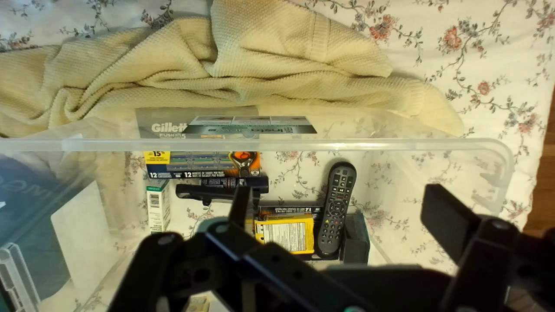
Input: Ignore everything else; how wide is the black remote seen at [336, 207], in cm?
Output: My estimate is 4.2 cm.
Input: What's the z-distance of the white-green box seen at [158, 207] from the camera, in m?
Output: About 0.580 m from the camera.
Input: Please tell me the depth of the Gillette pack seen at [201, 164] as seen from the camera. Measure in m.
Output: Maybe 0.566 m.
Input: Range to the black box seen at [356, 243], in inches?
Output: Roughly 22.0 in from the viewpoint.
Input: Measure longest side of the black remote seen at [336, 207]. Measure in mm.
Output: Approximately 191 mm.
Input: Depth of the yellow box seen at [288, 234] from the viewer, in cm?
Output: 59.8 cm, roughly.
